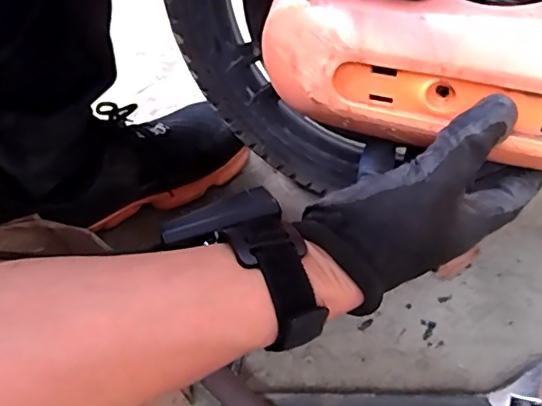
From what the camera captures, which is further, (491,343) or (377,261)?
(491,343)

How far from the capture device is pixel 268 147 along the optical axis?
0.51 metres

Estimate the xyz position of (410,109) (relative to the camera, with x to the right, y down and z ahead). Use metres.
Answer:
(0.080, -0.054, 0.292)

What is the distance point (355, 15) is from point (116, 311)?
193 millimetres

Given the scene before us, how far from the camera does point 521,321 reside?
439 millimetres

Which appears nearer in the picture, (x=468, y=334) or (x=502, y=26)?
(x=502, y=26)

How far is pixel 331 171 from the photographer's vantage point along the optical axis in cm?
50.1

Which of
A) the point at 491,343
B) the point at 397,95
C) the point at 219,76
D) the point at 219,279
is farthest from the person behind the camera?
the point at 219,76

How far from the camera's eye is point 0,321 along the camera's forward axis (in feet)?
0.60

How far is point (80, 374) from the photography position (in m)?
0.18

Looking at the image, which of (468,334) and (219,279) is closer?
(219,279)

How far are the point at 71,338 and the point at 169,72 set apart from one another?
0.55 metres

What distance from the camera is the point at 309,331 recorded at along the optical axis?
0.23 metres

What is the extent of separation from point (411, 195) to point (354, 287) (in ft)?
0.17

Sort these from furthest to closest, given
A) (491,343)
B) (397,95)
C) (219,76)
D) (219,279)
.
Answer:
(219,76) > (491,343) > (397,95) > (219,279)

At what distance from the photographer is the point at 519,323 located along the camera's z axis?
43.7 centimetres

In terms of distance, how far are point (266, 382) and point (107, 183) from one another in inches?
8.82

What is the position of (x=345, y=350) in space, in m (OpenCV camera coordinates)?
(0.065, 0.128, 0.435)

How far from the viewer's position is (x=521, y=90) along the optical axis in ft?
0.84

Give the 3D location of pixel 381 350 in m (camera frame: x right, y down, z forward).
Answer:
(0.095, 0.128, 0.432)

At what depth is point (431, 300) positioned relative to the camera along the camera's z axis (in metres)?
0.46

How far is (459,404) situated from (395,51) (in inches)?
10.78

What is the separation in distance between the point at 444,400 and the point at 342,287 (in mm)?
210
